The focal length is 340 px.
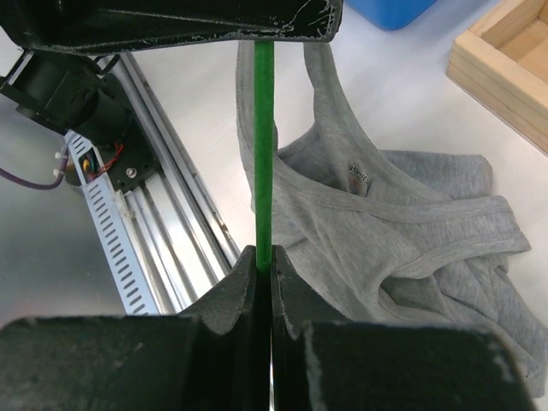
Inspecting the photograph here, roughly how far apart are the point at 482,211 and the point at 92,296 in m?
0.430

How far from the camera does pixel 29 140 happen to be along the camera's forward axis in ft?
1.757

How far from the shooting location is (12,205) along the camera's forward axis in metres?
0.507

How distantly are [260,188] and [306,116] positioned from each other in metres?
0.300

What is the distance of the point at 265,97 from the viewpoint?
3.63 inches

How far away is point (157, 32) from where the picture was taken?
0.091m

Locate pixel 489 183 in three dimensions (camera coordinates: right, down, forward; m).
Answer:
(0.184, -0.021, 0.284)

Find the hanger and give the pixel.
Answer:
(264, 155)

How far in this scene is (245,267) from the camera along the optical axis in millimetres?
116

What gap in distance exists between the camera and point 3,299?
460mm

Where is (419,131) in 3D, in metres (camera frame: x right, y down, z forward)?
(0.147, -0.078, 0.337)

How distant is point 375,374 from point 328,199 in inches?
9.29

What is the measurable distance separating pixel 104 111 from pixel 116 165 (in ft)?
0.232

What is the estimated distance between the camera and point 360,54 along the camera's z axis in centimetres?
38.3

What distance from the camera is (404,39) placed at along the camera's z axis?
1.214 ft

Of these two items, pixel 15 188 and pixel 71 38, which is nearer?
pixel 71 38

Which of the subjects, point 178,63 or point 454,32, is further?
point 178,63

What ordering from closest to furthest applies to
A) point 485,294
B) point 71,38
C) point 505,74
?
point 71,38 → point 485,294 → point 505,74
